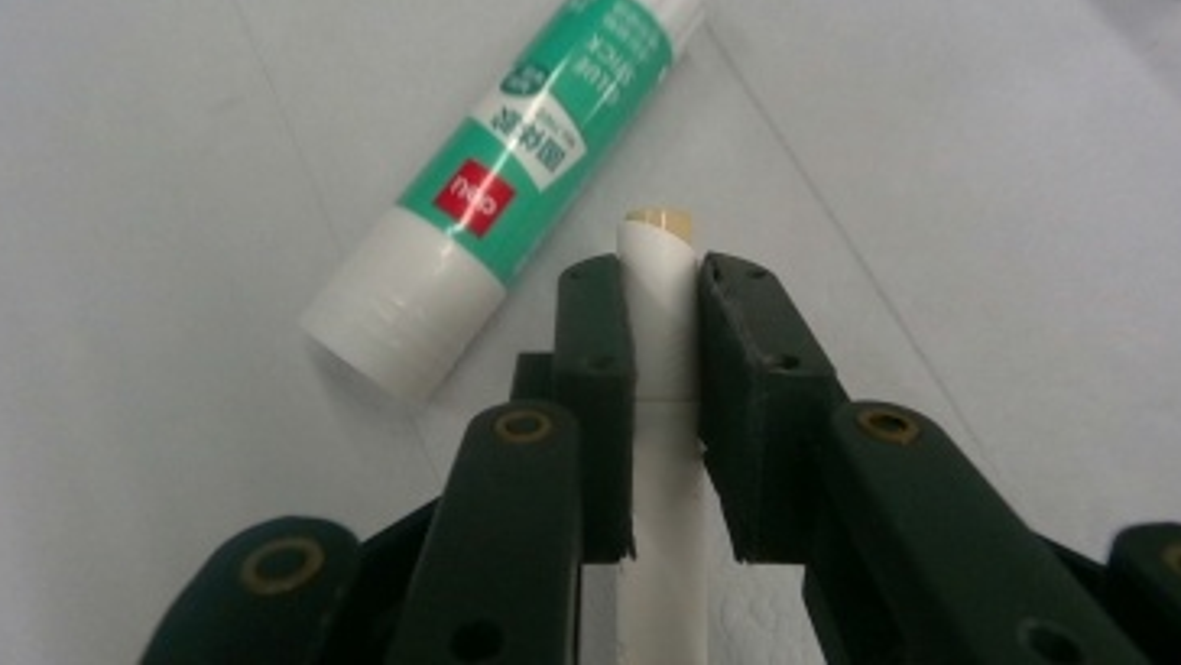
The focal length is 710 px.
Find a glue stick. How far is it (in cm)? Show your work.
Pixel: (520, 157)
Edges: (464, 121), (569, 203)
Span in the image = √((569 - 464)² + (203 - 121)²) = 133 px
Physical span ≈ 2.3 cm
Depth = focal length × physical span / span in the image = 710 × 2.3 / 133 = 12.3 cm
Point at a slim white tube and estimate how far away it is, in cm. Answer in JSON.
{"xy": [660, 254], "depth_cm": 9.3}
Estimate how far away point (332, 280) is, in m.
0.116
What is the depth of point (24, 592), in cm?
12.3
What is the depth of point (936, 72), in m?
0.154
